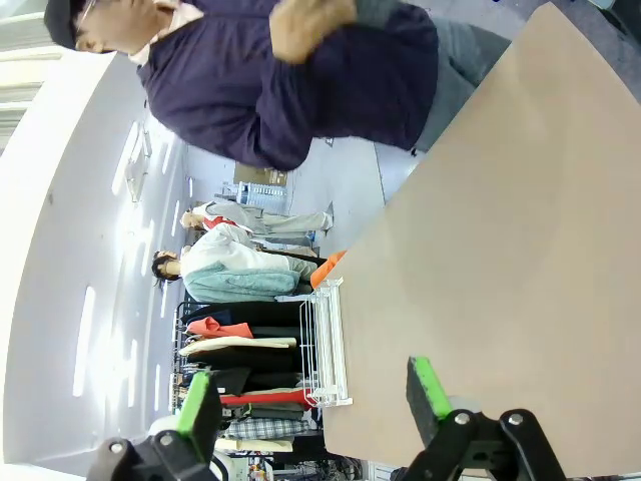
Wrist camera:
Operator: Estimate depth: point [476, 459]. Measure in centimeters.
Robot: 9.2 cm, roughly.
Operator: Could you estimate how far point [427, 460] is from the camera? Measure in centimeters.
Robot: Around 8.4 cm.
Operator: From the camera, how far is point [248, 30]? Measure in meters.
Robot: Roughly 0.604 m.
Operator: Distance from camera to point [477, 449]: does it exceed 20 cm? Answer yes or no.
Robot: No
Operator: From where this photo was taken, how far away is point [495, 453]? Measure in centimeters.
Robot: It's about 8.7 cm away.
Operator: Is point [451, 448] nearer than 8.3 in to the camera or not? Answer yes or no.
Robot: Yes
